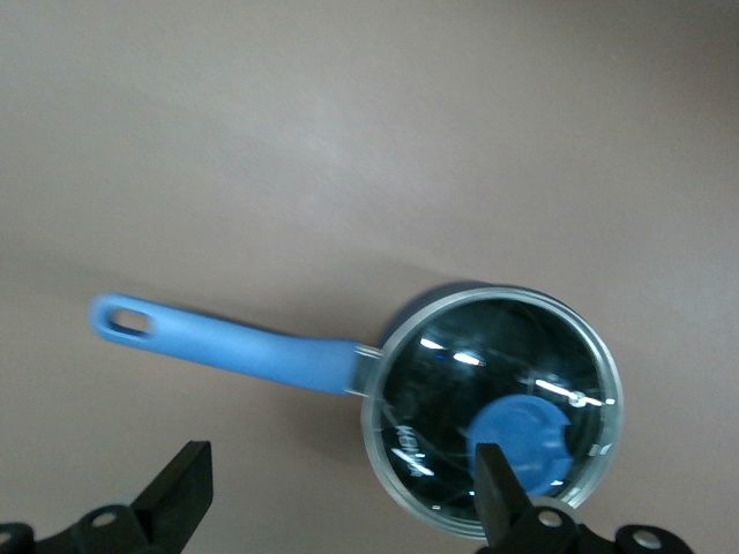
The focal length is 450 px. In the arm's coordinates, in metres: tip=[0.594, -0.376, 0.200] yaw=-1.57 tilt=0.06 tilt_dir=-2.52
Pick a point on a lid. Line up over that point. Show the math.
Lid: at (493, 364)
Spot straight below the gripper: (350, 345)
Error right in the picture ≈ 0.102 m
Error up in the picture ≈ -0.019 m
Picture right, in the arm's axes = (cos(yaw), sin(yaw)) = (cos(-1.57), sin(-1.57)) = (0.001, -1.000)
Picture up, in the arm's axes = (-sin(yaw), cos(yaw)) = (1.000, 0.001)
Move = error right × picture right + error up × picture up = 0.102 × (0.001, -1.000) + (-0.019) × (1.000, 0.001) = (-0.019, -0.102) m
New position = tip + move = (0.594, -0.376) + (-0.019, -0.102) = (0.575, -0.478) m
Length of the move = √((-0.019)² + (-0.102)²) = 0.104 m
Lined up to begin with (within 0.02 m)? 0.104 ≥ 0.02, so no
